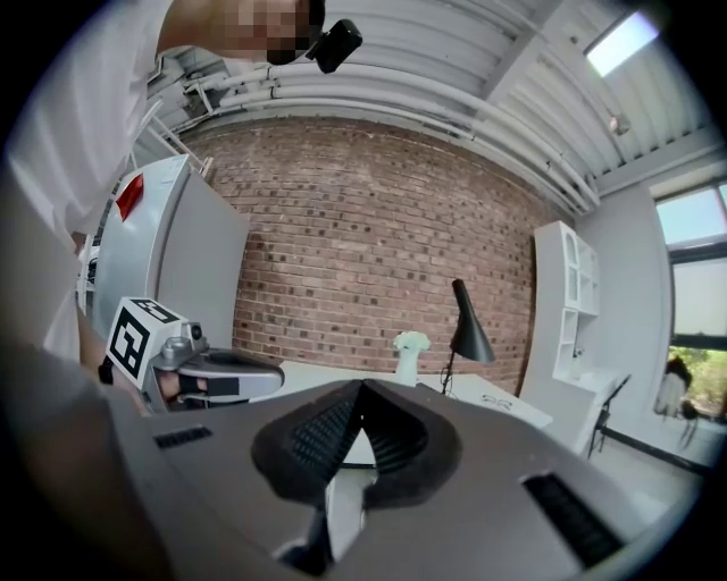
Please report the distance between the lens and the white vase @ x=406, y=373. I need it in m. Approximately 0.617 meters
